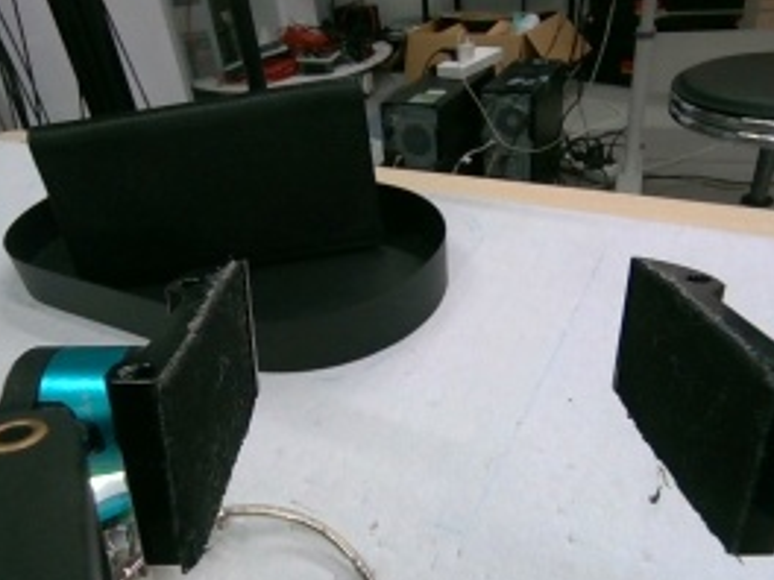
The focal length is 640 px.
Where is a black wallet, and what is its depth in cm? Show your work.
Pixel: (194, 186)
Opposite edges: (53, 212), (371, 160)
Span in the image = sqrt((371 - 53)^2 + (212 - 160)^2) = 322 px
True span ≈ 18.5 cm
Depth = focal length * true span / span in the image = 640 * 18.5 / 322 = 36.8 cm
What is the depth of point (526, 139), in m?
1.69
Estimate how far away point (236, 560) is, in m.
0.22
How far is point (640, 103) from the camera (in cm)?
165.0
